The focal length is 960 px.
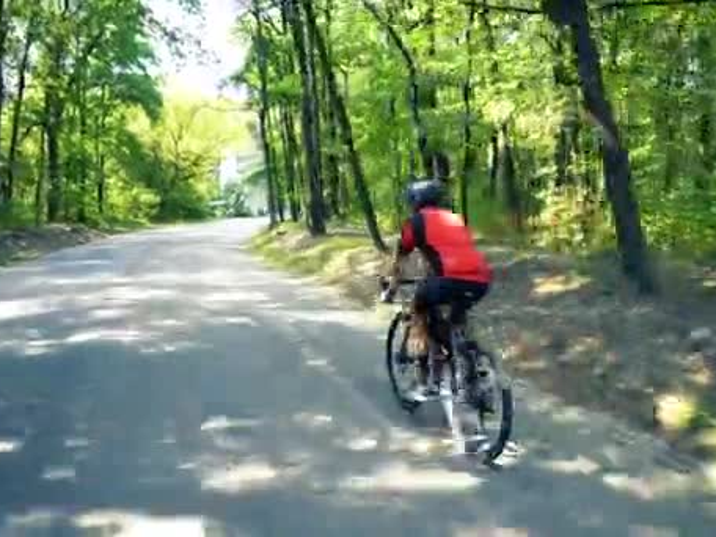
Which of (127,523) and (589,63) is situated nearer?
(127,523)

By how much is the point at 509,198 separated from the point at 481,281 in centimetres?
1719

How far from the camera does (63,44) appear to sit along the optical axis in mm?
41661

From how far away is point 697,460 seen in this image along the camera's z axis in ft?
21.9

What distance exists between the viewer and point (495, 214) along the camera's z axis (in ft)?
76.8

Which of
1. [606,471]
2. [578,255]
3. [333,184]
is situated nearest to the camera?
[606,471]

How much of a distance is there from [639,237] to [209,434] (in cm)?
620

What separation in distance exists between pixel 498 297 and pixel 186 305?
16.6 ft

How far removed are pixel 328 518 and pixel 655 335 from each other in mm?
5185

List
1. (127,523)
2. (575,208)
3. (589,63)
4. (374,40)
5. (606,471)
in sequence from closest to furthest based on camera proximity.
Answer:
(127,523), (606,471), (589,63), (575,208), (374,40)

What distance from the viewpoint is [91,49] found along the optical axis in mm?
44211

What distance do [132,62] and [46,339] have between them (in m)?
40.3

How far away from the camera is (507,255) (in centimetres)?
1629

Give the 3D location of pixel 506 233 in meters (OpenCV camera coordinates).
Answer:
(3.35, -0.80, 21.81)

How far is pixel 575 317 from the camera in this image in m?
10.8

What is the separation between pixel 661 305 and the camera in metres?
10.6

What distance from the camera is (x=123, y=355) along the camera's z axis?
10576 mm

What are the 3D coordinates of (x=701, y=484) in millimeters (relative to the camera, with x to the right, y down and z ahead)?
(2165, 1364, 6129)

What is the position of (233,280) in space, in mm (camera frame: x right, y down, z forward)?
(-2680, 253, 20501)

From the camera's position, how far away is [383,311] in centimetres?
1460

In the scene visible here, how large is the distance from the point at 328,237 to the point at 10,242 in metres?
10.8

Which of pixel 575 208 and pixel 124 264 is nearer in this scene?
pixel 575 208

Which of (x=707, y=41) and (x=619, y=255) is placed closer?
(x=619, y=255)
